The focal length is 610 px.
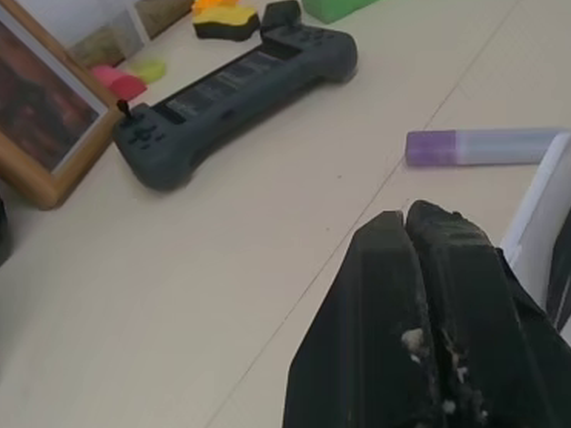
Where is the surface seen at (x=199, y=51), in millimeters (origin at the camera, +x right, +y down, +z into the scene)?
(-89, -170, 638)

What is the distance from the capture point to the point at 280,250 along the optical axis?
40.2 centimetres

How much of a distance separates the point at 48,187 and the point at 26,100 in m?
0.077

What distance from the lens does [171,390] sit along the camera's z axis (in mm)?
350

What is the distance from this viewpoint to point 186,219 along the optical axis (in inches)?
17.80

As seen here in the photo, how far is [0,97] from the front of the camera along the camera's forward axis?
496 mm

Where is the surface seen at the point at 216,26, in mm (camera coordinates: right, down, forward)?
(-72, -197, 639)

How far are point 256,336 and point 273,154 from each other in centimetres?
16.6

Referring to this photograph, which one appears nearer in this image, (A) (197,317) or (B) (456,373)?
(B) (456,373)

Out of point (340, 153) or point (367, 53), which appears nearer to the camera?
point (340, 153)

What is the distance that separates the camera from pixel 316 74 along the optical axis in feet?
1.641

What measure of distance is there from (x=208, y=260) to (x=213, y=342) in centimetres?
6.7

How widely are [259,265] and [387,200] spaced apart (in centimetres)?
9.4

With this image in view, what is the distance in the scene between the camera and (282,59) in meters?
0.513

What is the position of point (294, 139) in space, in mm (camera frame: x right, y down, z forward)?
(8, -59, 483)

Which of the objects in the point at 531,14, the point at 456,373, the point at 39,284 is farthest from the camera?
the point at 531,14

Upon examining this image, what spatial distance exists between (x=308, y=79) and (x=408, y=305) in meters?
0.451

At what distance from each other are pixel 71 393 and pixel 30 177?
18.8 centimetres

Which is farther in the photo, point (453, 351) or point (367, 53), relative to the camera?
point (367, 53)

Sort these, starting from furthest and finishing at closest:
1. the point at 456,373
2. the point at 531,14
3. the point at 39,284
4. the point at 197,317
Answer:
1. the point at 531,14
2. the point at 39,284
3. the point at 197,317
4. the point at 456,373

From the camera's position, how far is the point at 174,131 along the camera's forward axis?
46.5cm

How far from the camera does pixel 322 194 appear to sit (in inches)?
16.88

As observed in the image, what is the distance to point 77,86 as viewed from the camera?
0.545 m
